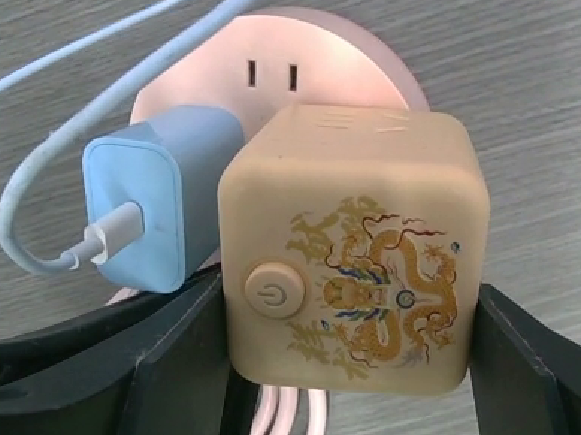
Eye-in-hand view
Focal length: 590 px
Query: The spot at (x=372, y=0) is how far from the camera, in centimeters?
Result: I'd say 23.0 cm.
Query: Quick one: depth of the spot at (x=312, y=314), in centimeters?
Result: The spot at (x=312, y=314) sits about 12.5 cm away.
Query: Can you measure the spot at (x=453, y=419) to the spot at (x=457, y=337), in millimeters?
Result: Roughly 125 mm in a straight line.
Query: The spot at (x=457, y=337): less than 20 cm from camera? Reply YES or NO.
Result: YES
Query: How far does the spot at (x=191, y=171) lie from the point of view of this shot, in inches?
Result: The depth is 6.1 in.
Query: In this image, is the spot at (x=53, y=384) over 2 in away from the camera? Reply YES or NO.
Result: YES
